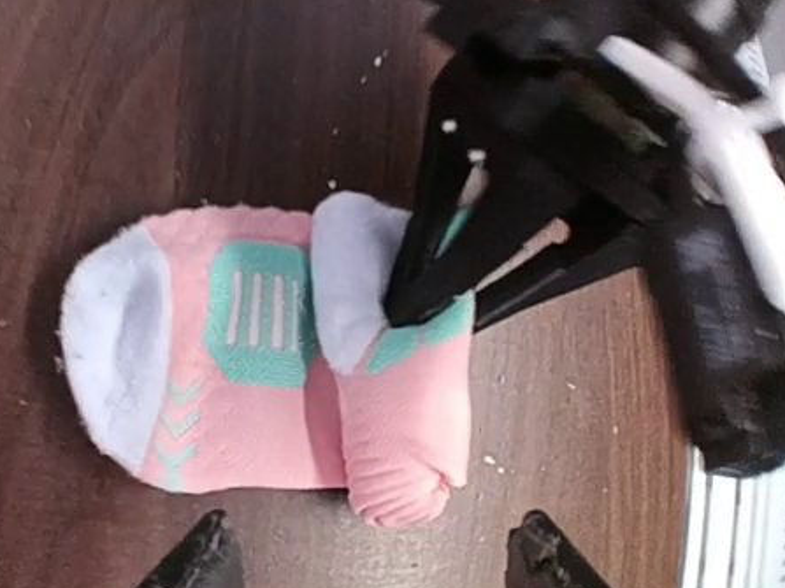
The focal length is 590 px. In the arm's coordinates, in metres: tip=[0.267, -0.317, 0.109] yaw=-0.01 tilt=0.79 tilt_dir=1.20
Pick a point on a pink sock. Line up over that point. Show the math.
Pink sock: at (399, 376)
Where the gripper would land: (277, 480)
Error right in the image ≈ 0.031 m
Error up in the image ≈ 0.034 m
Image right, in the arm's axes = (cos(yaw), sin(yaw)) = (cos(-0.01), sin(-0.01)) = (1.000, -0.010)
Image up, in the arm's axes = (-sin(yaw), cos(yaw)) = (0.010, 1.000)
Move = error right × image right + error up × image up = 0.031 × (1.000, -0.010) + 0.034 × (0.010, 1.000) = (0.031, 0.034) m
New position = tip + move = (0.267, -0.317) + (0.031, 0.034) = (0.298, -0.283) m
Distance to move = √(0.031² + 0.034²) = 0.046 m
Lined up before moving (within 0.02 m)? 0.046 ≥ 0.02, so no
